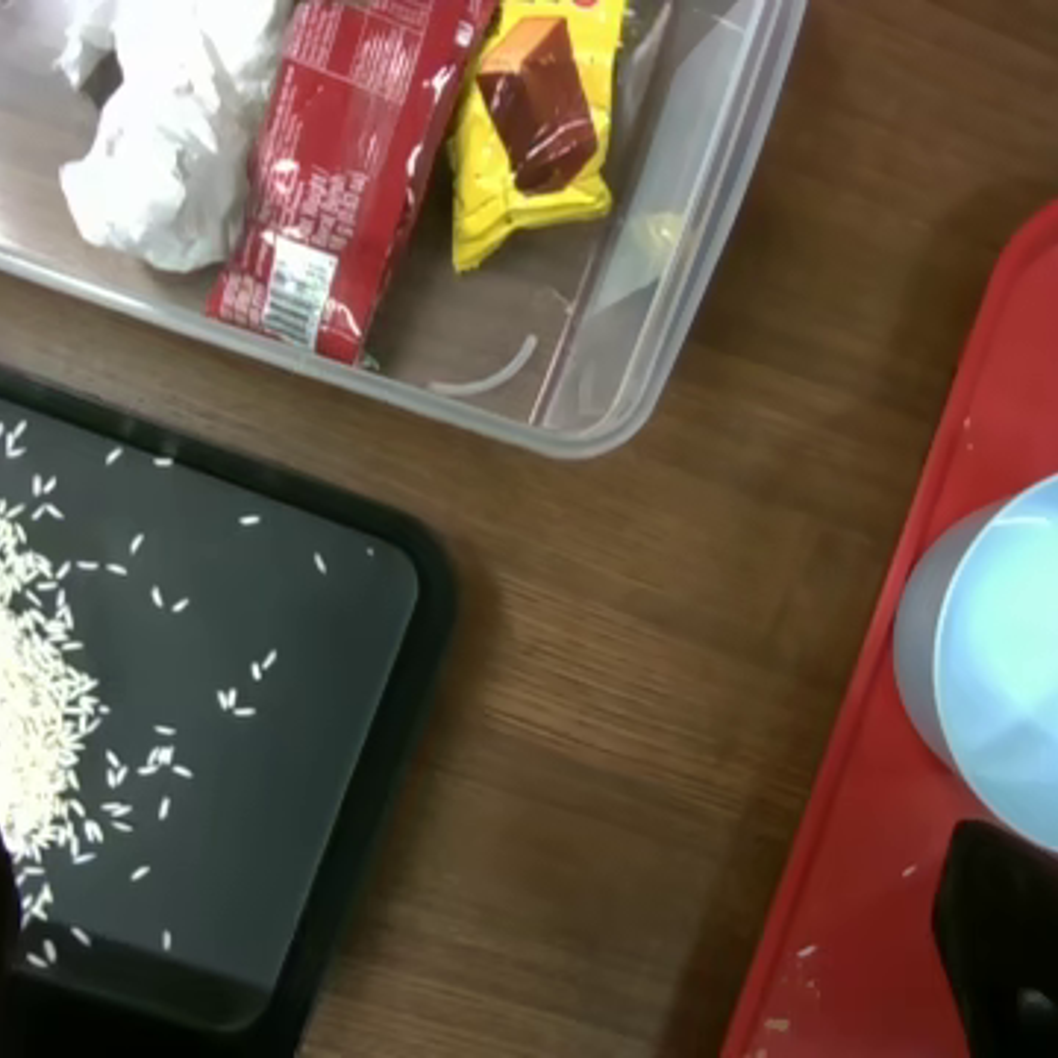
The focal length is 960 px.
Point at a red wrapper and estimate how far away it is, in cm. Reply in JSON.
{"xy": [342, 163], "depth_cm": 26.0}
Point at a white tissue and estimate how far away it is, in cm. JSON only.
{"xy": [157, 119], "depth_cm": 24.4}
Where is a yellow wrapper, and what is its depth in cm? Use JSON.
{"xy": [536, 119], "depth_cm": 26.6}
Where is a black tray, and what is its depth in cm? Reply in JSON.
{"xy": [336, 589], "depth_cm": 30.0}
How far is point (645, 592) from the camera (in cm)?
31.4
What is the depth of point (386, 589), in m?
0.301
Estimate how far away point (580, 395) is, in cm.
29.7
